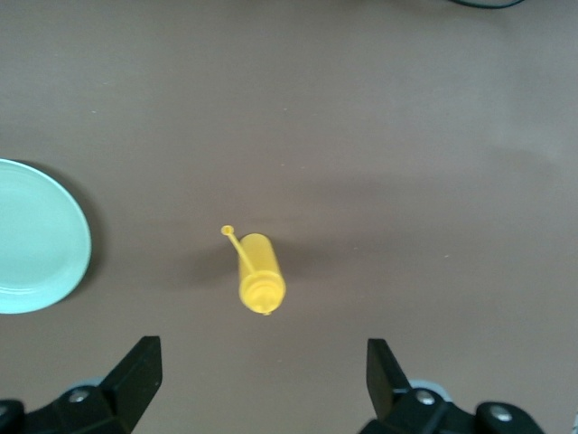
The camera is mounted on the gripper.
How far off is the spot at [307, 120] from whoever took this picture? Approx. 0.472 m
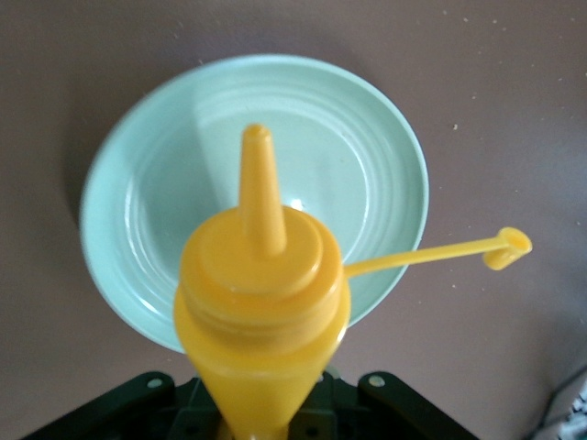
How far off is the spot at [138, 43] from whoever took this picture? Approx. 0.164 m
